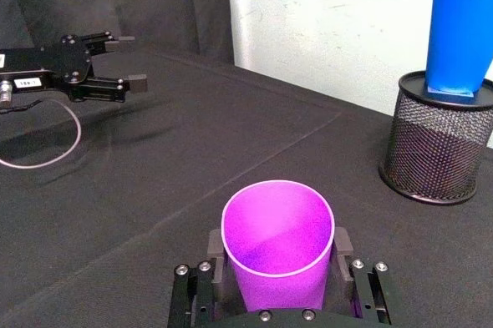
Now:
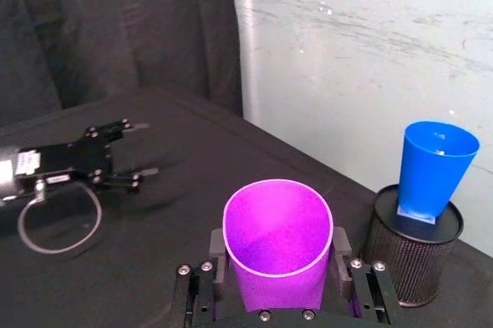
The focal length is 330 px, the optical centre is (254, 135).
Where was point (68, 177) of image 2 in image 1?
[39, 82]
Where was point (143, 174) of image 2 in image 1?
[129, 79]
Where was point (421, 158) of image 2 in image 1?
[457, 1]
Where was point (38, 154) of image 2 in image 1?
[3, 55]
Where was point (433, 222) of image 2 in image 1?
[471, 95]
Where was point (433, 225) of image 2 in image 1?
[471, 98]
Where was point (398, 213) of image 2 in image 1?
[430, 91]
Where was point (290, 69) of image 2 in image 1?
[284, 29]
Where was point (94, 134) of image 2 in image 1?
[72, 41]
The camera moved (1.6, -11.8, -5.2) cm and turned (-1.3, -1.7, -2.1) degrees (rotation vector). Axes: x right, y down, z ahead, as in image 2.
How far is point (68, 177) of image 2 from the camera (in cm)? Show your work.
Same point in image 1: (39, 82)
Lens distortion: small
Without the rotation = (39, 82) rotated by (1.3, 1.7, 2.1) degrees = (54, 68)
Disparity in y = 68 - 177 = -109 px
Pixels from centre = 68 - 135 = -67 px
Depth = (focal length · move down - pixels from centre · move ahead) / disparity = (330 · (-11.8) - (-67) · (-5.2)) / (-109) = (-3894 - 348.4) / (-109) = -4242.4 / (-109) = 38.9 cm
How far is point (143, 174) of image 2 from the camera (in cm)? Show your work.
Same point in image 1: (129, 79)
Lens distortion: small
Without the rotation = (129, 79) rotated by (1.3, 1.7, 2.1) degrees = (142, 68)
Disparity in y = 68 - 174 = -106 px
Pixels from centre = 68 - 135 = -67 px
Depth = (focal length · move down - pixels from centre · move ahead) / disparity = (330 · (-11.8) - (-67) · (-5.2)) / (-106) = (-3894 - 348.4) / (-106) = -4242.4 / (-106) = 40.0 cm
